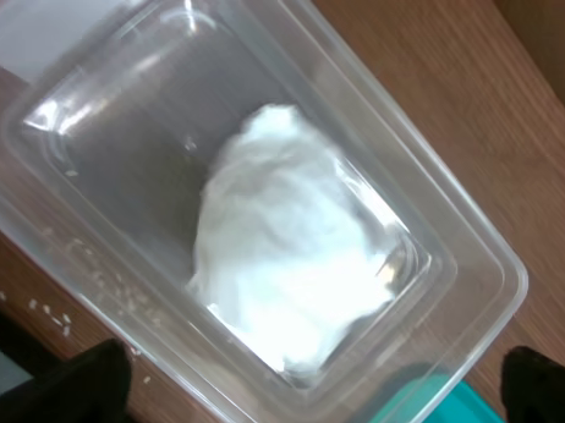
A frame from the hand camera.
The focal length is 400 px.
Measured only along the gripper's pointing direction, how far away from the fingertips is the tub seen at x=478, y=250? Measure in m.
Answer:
0.153 m
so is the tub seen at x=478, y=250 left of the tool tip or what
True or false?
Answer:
false
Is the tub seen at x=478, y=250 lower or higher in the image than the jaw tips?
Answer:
higher
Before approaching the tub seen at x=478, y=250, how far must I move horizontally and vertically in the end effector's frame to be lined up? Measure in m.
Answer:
0.105 m to the right, 0.058 m down
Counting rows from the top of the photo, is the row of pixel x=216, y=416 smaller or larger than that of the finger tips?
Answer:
larger
